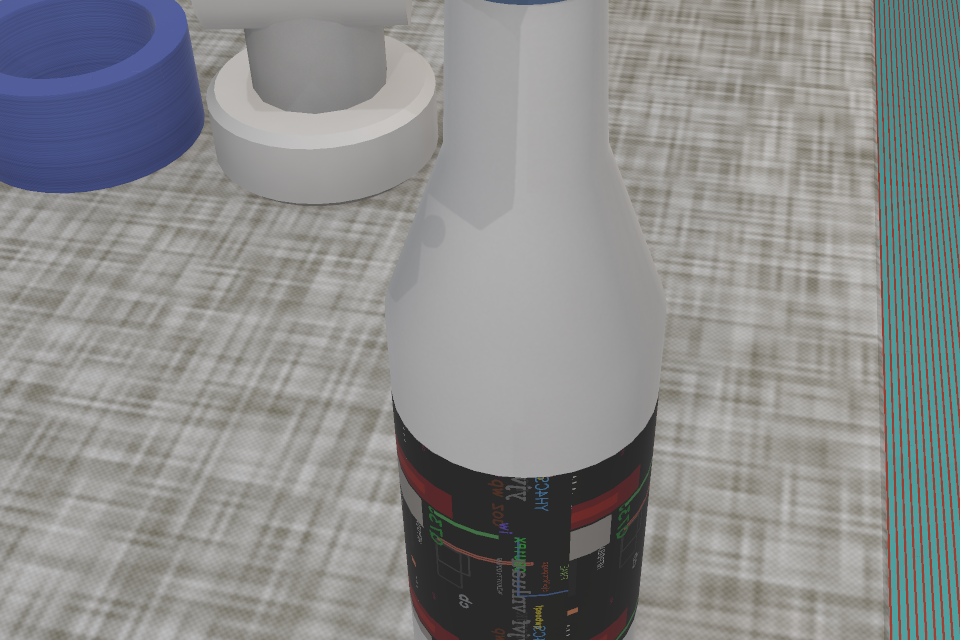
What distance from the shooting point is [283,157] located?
1.694ft

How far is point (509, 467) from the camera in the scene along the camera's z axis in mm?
262

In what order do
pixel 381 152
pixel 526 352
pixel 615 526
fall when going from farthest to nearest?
pixel 381 152 > pixel 615 526 > pixel 526 352

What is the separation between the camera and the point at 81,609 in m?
0.381

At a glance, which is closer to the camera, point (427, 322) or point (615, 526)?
point (427, 322)

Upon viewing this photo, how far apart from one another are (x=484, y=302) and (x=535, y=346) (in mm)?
13

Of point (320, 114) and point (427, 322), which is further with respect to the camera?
point (320, 114)

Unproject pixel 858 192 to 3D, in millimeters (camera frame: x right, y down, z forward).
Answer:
(159, -54, 535)

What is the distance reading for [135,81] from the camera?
528mm

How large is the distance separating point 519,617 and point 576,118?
125 mm

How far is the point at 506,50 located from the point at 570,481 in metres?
0.095

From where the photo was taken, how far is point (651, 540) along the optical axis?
396mm

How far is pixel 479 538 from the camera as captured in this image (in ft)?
0.914

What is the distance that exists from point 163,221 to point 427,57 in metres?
0.171

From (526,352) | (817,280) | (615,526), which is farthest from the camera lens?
(817,280)

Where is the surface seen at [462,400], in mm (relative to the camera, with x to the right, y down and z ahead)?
(-3, 16, 253)

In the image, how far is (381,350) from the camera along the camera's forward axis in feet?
1.528

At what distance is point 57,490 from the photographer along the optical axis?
1.368 feet

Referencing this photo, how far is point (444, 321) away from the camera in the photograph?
0.815 feet

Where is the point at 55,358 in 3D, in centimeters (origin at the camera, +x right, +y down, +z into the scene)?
(-15.6, 1.4, 46.6)

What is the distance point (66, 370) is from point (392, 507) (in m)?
0.139

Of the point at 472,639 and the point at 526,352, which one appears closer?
the point at 526,352

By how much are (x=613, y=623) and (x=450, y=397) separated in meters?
0.090
